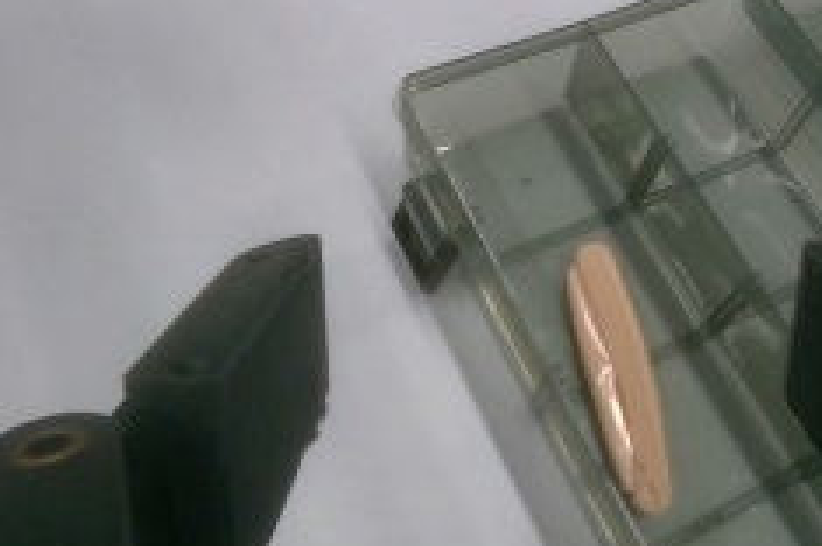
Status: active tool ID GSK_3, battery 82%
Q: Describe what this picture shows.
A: A robot gripper's dark jaws are seen near a clear, grey-tinted plastic box with dividers on a white surface, with a flat peach-coloured folding object in the box.
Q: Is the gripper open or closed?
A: It is open.
Q: Tell me how wide the flat peach-coloured stick seen at (620, 379) is.
A: 2.0 centimetres
Q: Length of the flat peach-coloured stick seen at (620, 379) (longest side)?
A: 8.0 centimetres
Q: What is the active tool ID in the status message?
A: GSK_3
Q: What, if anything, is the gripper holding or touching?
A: The gripper isn't holding or touching anything.
